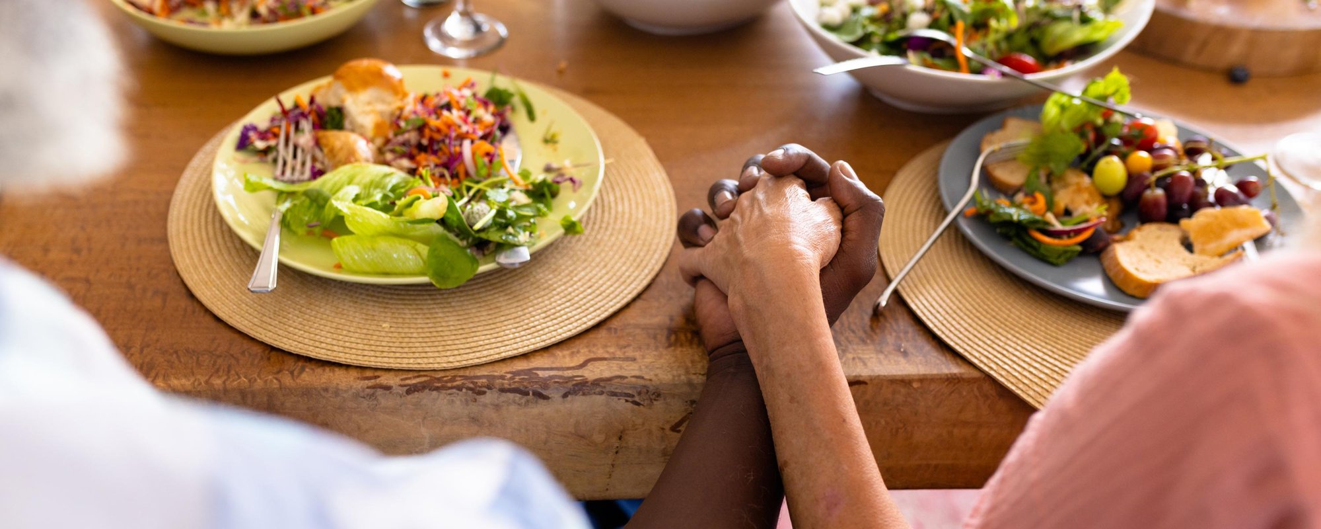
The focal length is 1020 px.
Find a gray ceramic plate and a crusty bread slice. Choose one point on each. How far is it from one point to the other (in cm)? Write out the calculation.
Gray ceramic plate: at (1082, 267), depth ≈ 72.2 cm
Crusty bread slice: at (1154, 259), depth ≈ 71.5 cm
Offset in the image plane ≈ 4.8 cm
Depth offset = 72.2 - 71.5 = 0.7 cm
Total distance = √(offset in the image plane² + depth offset²) = √(4.8² + 0.7²) = 4.9 cm
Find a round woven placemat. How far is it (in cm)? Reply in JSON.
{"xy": [427, 309], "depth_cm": 69.6}
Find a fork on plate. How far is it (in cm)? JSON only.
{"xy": [284, 172], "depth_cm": 76.9}
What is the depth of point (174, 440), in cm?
32.4
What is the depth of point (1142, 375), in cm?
36.8
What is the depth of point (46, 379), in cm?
31.0
